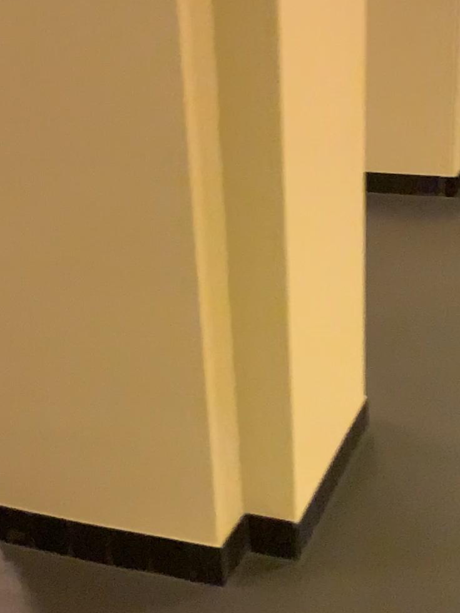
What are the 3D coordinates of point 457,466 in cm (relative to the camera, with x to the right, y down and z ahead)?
(56, 39, 242)

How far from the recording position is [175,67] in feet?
5.42

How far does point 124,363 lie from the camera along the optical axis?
1.96 meters

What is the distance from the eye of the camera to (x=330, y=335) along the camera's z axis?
217 centimetres

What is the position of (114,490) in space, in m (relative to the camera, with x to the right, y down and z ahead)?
(-0.24, 0.39, 2.10)

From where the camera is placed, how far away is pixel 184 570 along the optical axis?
2.11m

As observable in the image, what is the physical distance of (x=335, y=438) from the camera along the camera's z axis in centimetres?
226

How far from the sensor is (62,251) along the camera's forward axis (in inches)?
75.2

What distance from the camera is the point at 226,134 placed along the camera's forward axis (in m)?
1.75

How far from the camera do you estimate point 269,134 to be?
1.76m

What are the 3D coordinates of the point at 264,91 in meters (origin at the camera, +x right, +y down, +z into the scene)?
(0.06, -0.37, 1.73)

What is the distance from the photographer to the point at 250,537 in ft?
7.01
